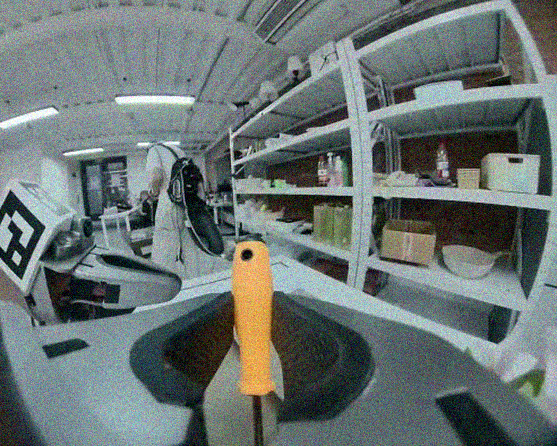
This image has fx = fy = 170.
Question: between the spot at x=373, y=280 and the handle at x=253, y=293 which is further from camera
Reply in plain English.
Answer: The spot at x=373, y=280, by depth.

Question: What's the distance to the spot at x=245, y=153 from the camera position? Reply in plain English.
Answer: The camera is 2.34 meters from the spot at x=245, y=153.

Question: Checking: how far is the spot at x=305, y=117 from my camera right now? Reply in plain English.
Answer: Close to 1.82 meters.

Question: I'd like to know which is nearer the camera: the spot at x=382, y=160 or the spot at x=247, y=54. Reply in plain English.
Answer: Should be the spot at x=382, y=160.

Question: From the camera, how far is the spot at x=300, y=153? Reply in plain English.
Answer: 1.93 meters or so.

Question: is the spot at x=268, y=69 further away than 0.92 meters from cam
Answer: yes

